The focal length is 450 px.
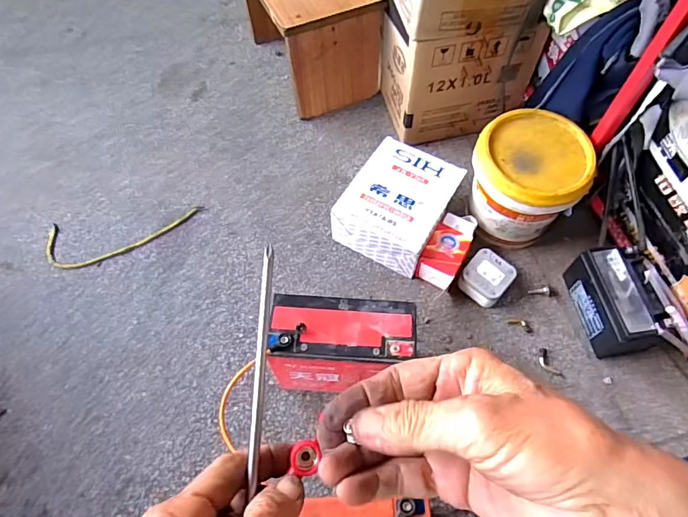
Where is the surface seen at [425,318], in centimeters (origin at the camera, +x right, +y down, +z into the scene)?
(13.2, 9.7, 72.6)

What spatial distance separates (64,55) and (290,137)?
572 mm

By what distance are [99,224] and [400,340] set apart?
596 mm

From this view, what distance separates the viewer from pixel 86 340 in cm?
71.8

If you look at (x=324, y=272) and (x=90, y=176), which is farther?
(x=90, y=176)

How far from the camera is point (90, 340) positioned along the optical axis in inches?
28.29

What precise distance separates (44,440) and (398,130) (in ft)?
2.530

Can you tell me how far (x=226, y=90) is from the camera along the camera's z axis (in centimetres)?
97.4

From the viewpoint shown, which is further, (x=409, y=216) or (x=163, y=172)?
(x=163, y=172)

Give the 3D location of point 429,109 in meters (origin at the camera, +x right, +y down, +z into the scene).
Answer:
(0.158, -0.273, 0.829)

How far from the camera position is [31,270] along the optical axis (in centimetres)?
78.5

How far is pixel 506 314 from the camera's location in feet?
2.388

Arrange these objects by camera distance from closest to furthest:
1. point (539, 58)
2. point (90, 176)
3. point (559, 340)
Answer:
point (559, 340)
point (539, 58)
point (90, 176)

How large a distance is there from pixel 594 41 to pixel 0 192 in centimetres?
101.9

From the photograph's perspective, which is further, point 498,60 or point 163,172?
point 163,172

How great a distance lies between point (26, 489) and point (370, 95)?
0.874 m

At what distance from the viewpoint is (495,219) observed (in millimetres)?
727

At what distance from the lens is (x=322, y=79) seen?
0.874 m

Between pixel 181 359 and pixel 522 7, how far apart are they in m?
0.736

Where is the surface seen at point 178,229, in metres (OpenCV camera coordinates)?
(-0.292, -0.052, 0.820)

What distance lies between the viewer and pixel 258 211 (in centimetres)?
83.1

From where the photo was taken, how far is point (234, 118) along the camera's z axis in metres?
0.936

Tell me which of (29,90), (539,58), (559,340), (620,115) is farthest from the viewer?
(29,90)
